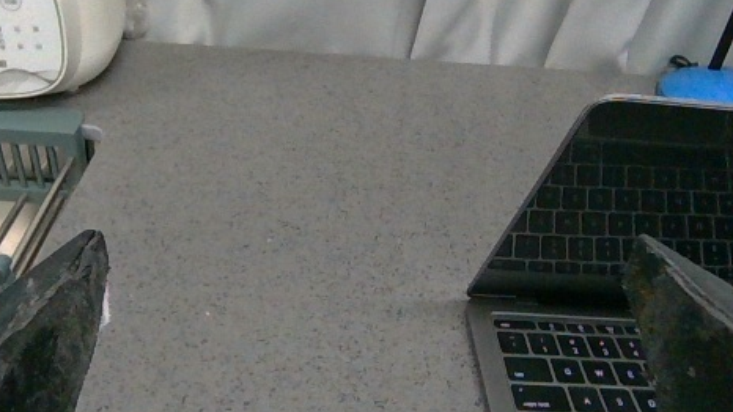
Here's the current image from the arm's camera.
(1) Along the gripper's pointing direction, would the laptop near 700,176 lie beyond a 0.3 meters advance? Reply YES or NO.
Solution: NO
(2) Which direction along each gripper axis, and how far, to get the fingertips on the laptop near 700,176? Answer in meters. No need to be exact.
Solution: 0.18 meters to the right / 0.09 meters down / 0.16 meters forward
